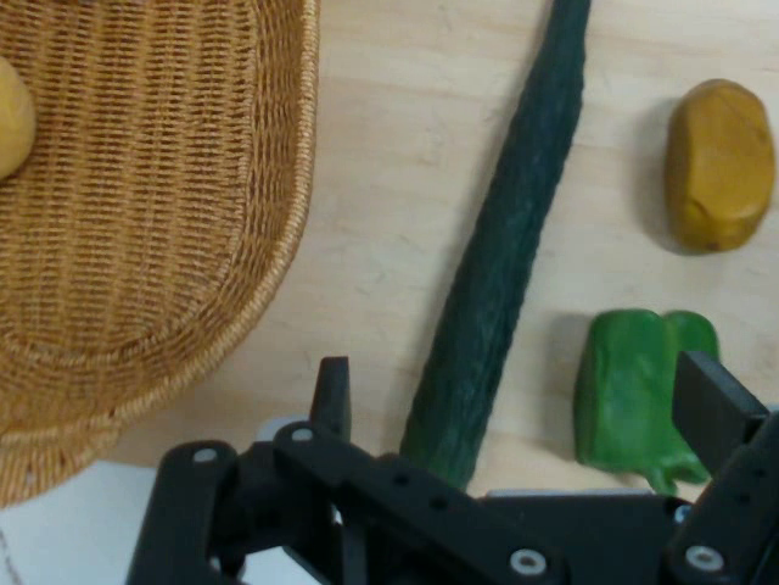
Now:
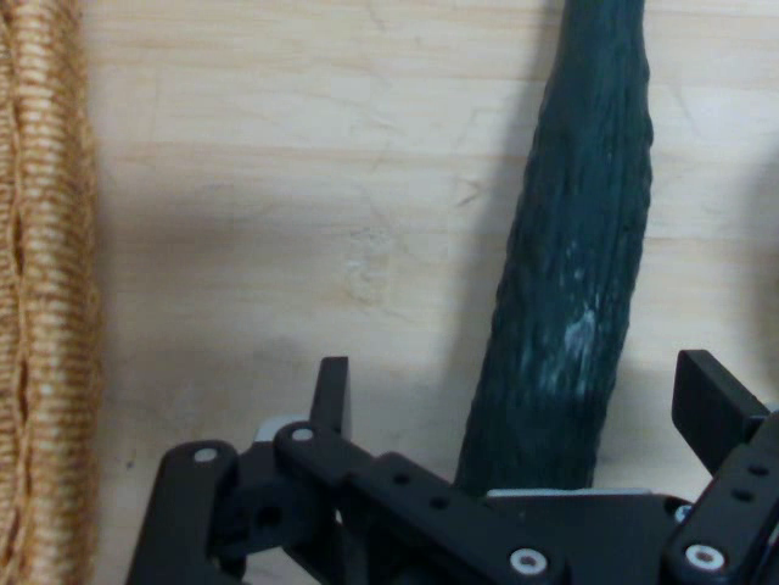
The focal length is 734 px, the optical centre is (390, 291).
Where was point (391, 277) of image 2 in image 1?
[454, 150]
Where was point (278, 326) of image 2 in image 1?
[397, 167]
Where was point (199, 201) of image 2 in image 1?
[364, 107]
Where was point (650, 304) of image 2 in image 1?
[580, 173]
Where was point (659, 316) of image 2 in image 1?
[584, 179]
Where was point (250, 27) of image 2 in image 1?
[396, 30]
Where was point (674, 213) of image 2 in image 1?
[596, 133]
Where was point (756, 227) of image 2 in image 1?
[635, 142]
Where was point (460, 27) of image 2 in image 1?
[499, 39]
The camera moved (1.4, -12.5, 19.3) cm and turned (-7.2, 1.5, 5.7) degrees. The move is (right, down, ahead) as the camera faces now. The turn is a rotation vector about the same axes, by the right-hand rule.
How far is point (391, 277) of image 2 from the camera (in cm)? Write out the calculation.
In image 1: (454, 150)
Lens distortion: small
Without the rotation = (454, 150) rotated by (7.2, -1.5, -5.7) degrees = (417, 47)
Parallax in y = 47 - 277 = -230 px
Pixels from centre = 47 - 291 = -244 px
Depth = (focal length * move down - pixels from centre * move ahead) / parallax = (734 * (-12.5) - (-244) * 19.3) / (-230) = (-9175 - (-4709.2)) / (-230) = -4465.8 / (-230) = 19.4 cm
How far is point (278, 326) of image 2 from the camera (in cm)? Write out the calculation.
In image 1: (397, 167)
Lens distortion: small
Without the rotation = (397, 167) rotated by (7.2, -1.5, -5.7) degrees = (360, 71)
Parallax in y = 71 - 326 = -255 px
Pixels from centre = 71 - 291 = -220 px
Depth = (focal length * move down - pixels from centre * move ahead) / parallax = (734 * (-12.5) - (-220) * 19.3) / (-255) = (-9175 - (-4246)) / (-255) = -4929 / (-255) = 19.3 cm
